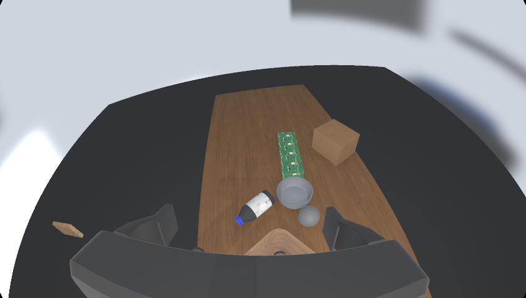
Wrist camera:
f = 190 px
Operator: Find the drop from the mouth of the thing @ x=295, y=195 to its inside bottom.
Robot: 3.7 cm
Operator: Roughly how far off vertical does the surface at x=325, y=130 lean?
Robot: 90 deg
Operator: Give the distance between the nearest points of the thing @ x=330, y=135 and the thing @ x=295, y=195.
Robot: 17.2 cm
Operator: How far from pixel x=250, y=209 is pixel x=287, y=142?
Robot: 34.8 cm
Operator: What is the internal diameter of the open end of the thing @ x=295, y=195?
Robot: 11.4 cm
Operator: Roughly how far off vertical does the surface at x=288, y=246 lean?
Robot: 0 deg
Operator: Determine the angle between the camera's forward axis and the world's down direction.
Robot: 49 deg
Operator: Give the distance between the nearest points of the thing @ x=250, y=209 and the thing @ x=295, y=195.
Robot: 1.2 cm
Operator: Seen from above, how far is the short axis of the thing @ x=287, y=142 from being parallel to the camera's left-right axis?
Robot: 3 deg
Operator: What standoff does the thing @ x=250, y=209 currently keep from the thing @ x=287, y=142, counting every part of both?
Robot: 9.2 cm
